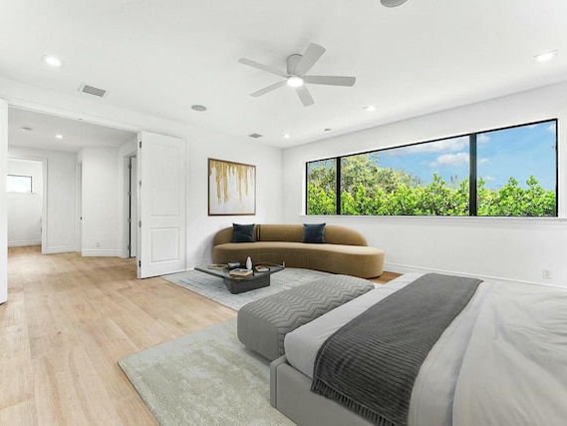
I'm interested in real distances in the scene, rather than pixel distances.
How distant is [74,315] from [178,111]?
319 cm

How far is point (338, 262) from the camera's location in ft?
14.7

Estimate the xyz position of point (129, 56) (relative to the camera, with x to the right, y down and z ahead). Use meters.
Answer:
(-1.62, -1.64, 2.75)

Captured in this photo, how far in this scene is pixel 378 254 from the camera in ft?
14.1

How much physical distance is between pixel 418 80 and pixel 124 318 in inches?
171

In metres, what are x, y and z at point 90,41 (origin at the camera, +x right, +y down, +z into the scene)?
(-1.85, -1.64, 2.52)

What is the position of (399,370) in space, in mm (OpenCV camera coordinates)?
(459, 624, 1028)

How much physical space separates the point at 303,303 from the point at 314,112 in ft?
11.0

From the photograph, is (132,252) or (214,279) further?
(132,252)

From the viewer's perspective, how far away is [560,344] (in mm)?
1069

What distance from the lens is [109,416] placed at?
56.4 inches

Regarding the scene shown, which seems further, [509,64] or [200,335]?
[509,64]

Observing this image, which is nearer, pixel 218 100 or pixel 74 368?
pixel 74 368

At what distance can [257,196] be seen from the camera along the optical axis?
6257mm

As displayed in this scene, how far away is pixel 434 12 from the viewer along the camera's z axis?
6.90 feet

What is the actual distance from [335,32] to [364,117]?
240 centimetres

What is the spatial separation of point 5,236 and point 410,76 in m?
5.24

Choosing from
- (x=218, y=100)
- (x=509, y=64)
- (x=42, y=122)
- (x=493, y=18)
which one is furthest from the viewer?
(x=42, y=122)

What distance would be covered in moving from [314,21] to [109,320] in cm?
343

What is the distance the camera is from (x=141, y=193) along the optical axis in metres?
4.29

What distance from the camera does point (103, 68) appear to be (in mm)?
2986

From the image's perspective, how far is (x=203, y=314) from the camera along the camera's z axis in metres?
2.82

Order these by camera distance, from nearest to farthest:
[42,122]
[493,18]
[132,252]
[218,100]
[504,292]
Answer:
[504,292], [493,18], [218,100], [42,122], [132,252]
